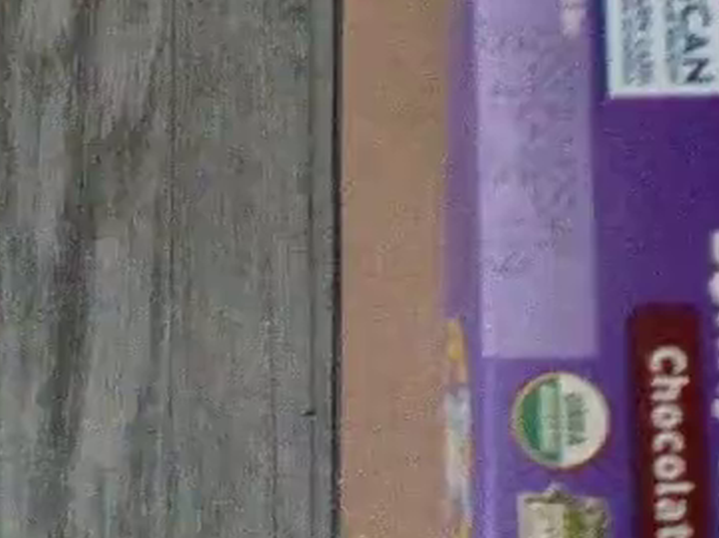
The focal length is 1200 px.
* **the spot at pixel (x=146, y=419) or the spot at pixel (x=383, y=196) farther away:** The spot at pixel (x=146, y=419).
* **depth to the spot at pixel (x=194, y=260):** 40 centimeters.
* **farthest of the spot at pixel (x=654, y=102) and the spot at pixel (x=419, y=505):** The spot at pixel (x=419, y=505).
* **the spot at pixel (x=146, y=419) / the spot at pixel (x=80, y=523) distance:** 4 centimeters.
* **farther object (the spot at pixel (x=439, y=283) | the spot at pixel (x=80, y=523)):** The spot at pixel (x=80, y=523).
* **range the spot at pixel (x=383, y=196) to the spot at pixel (x=194, y=260):** 10 centimeters.
